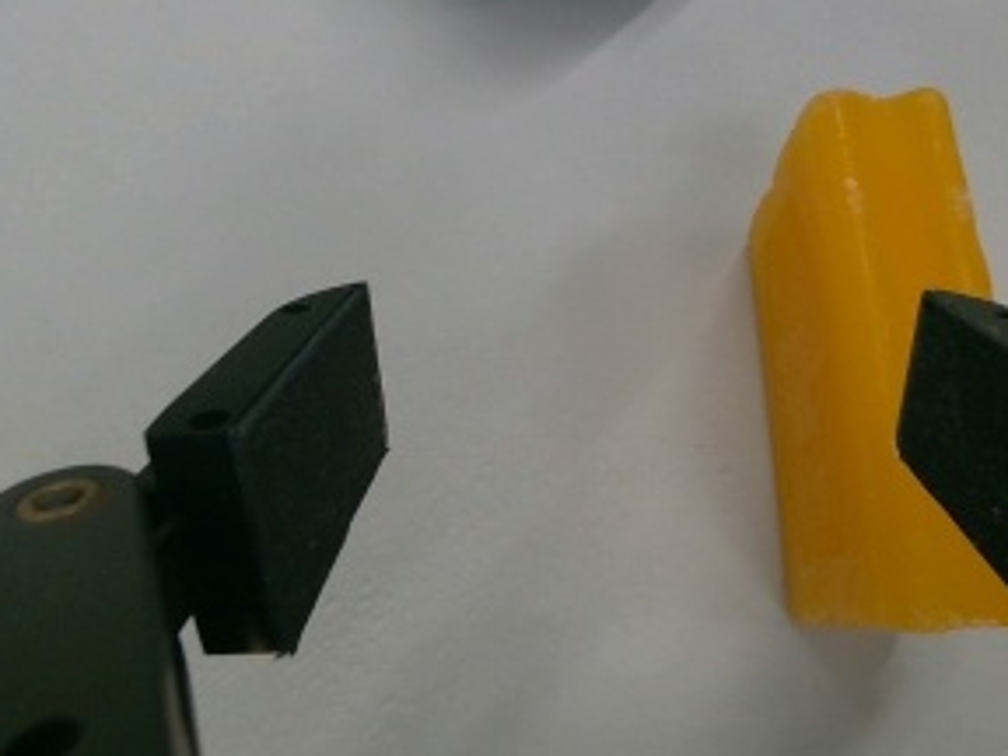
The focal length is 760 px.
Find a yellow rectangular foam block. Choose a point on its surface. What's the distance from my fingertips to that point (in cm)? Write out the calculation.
Where the fingertips would meet: pixel (625, 321), depth ~ 10.8 cm
Yellow rectangular foam block: pixel (862, 225), depth ~ 14.9 cm
Ahead = object depth - fingertip depth = 14.9 - 10.8 = 4.1 cm
Right of the fingertips ~ 4.8 cm
Down from the fingertips ~ -2.1 cm
Distance = sqrt(ahead**2 + right**2 + down**2) = sqrt(4.1**2 + 4.8**2 + (-2.1)**2) = 6.7 cm
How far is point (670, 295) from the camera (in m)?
0.215
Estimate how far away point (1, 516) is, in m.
0.067
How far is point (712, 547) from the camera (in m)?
0.193
